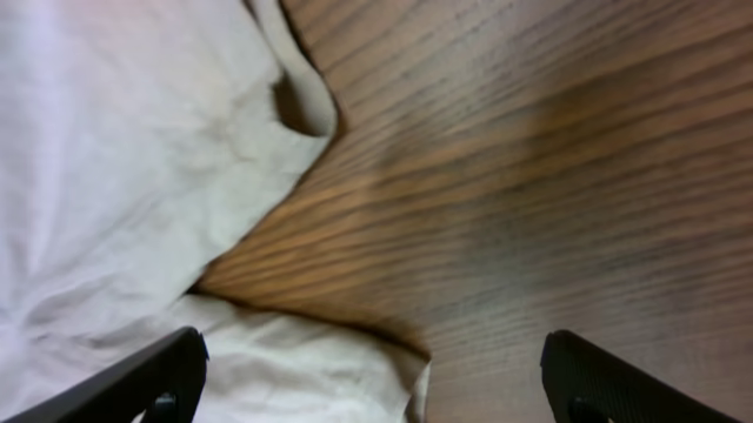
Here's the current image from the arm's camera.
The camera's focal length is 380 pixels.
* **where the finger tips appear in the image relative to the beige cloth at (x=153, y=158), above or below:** below
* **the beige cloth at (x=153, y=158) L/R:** left
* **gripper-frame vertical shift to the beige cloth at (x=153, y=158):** up by 1.0 centimeters
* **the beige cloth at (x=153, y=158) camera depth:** 21.2 centimeters
